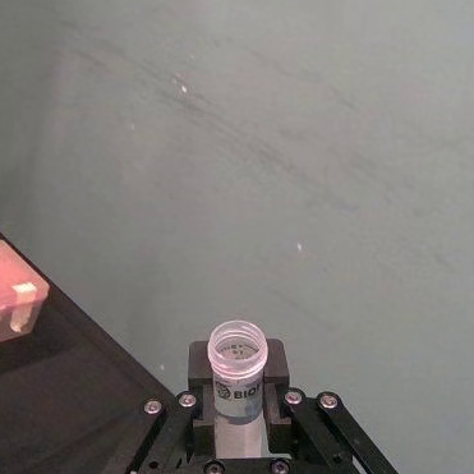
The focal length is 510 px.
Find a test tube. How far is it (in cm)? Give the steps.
Position in the image: (237, 348)
Opposite edges: (238, 321), (238, 423)
Size in pixels = 423 - 321 = 102 px
Actual size ~ 2.9 cm
Distance from the camera = focal length * actual size / size in pixels = 510 * 2.9 / 102 = 14.5 cm
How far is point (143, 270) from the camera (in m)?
0.928
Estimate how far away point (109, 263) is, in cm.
97.3
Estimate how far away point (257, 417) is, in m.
0.146
